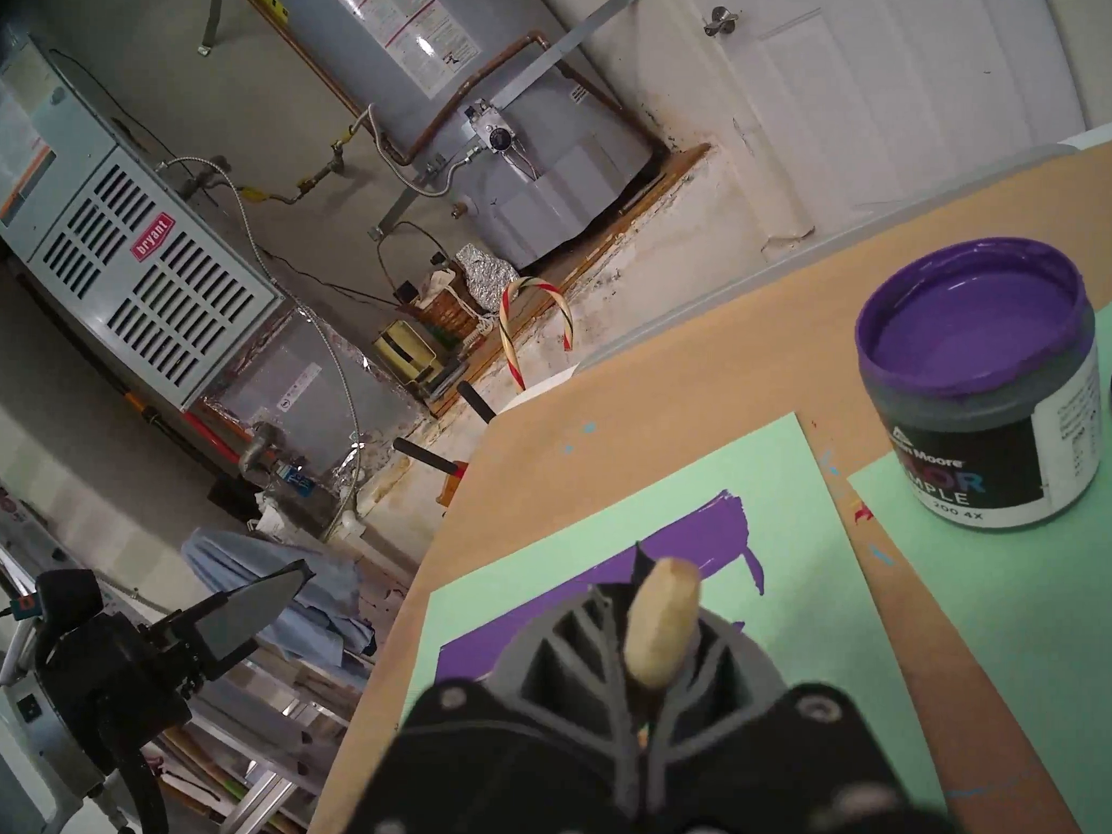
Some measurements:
breadth of the paint jar: 6 cm
depth at the paint jar: 16 cm
